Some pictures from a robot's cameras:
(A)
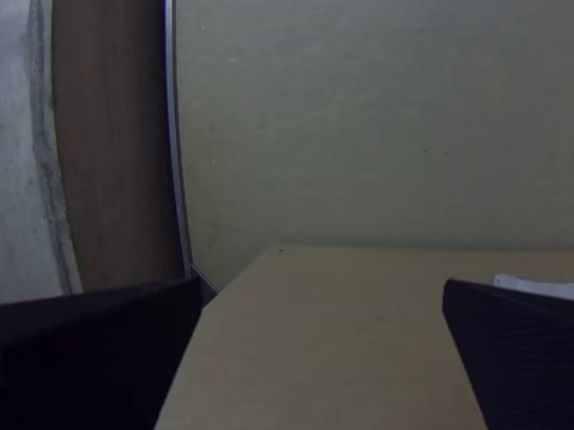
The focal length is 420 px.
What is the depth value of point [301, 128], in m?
Roughly 0.589m.
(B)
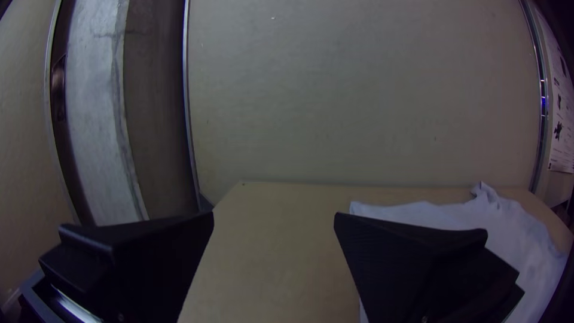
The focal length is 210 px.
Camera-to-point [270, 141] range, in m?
Depth: 0.578m.
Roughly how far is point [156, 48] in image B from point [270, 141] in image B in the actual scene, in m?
About 0.445m, straight-line.
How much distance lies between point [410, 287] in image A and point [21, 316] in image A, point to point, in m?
Best guess: 0.431m.
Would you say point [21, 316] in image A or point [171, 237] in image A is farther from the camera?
Point [171, 237] in image A, I'd say.
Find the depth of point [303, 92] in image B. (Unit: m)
0.516m or so.
